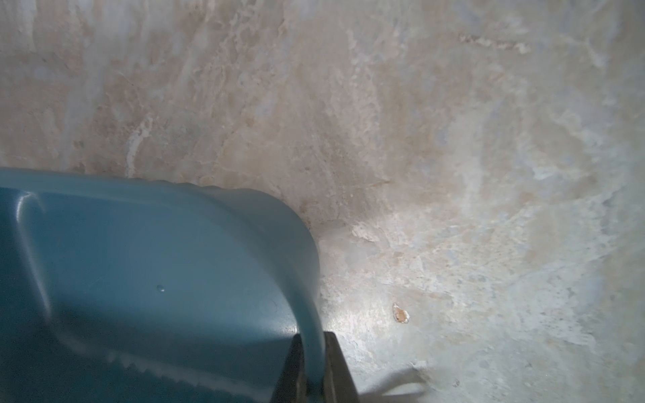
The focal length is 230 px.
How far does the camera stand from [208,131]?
0.411 ft

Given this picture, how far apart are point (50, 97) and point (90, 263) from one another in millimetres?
101

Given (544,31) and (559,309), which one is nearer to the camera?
(544,31)

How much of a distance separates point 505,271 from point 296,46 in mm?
146

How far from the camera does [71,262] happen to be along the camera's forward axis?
158 mm

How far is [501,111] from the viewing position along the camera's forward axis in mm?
98

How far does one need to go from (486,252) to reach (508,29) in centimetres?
9.0

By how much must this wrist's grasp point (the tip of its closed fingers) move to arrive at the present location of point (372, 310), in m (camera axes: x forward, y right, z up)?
(0.039, 0.035, -0.003)

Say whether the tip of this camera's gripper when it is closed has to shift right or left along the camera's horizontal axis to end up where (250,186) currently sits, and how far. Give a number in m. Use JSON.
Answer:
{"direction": "left", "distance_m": 0.036}

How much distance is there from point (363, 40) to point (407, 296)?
0.123 metres

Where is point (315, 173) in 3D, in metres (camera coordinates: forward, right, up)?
(0.120, 0.001, 0.020)

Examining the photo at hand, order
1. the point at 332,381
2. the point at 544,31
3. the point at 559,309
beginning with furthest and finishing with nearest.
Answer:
the point at 559,309 → the point at 544,31 → the point at 332,381

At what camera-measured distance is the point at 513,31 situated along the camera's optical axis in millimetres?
90

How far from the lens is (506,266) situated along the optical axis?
0.114 metres

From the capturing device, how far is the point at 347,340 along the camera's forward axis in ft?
0.470

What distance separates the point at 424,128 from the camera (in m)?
0.105

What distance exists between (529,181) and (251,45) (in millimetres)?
143

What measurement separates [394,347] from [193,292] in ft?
0.434

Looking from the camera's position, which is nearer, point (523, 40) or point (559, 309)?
point (523, 40)

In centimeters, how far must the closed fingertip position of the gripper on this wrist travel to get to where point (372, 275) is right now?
5.0

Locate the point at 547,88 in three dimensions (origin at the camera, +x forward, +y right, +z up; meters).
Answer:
(0.093, 0.096, 0.048)

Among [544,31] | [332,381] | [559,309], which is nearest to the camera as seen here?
[332,381]

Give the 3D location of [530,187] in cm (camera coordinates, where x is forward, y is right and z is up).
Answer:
(10.3, 9.9, 1.1)

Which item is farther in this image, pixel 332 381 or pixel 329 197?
pixel 329 197

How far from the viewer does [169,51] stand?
118 mm

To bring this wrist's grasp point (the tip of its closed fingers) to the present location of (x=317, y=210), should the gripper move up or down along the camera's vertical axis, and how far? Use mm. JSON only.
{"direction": "up", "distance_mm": 52}

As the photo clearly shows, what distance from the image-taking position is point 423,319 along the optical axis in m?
0.130
